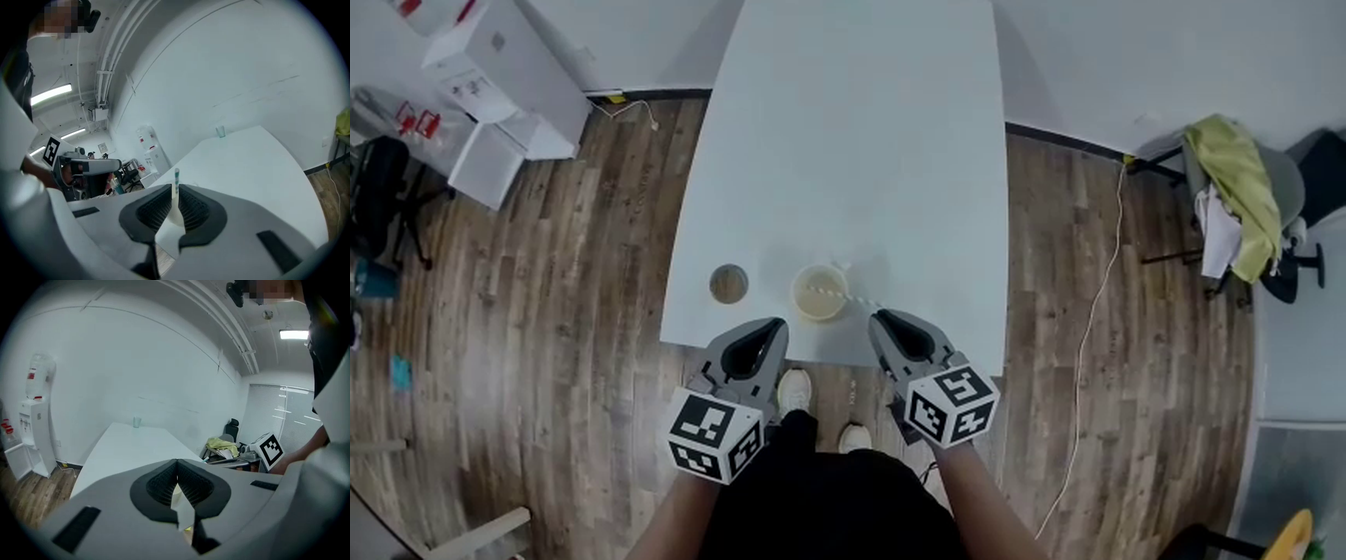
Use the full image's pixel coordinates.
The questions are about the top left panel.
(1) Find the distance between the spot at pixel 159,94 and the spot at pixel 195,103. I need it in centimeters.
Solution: Just about 56.2 cm.
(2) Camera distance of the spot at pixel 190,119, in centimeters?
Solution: I'd estimate 97.6 cm.
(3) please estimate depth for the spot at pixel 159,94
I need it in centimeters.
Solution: Approximately 110.2 cm.
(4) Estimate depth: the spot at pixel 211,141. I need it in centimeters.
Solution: Estimated at 72.4 cm.
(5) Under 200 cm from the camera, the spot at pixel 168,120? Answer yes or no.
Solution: yes
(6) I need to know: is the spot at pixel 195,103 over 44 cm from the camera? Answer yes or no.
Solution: yes
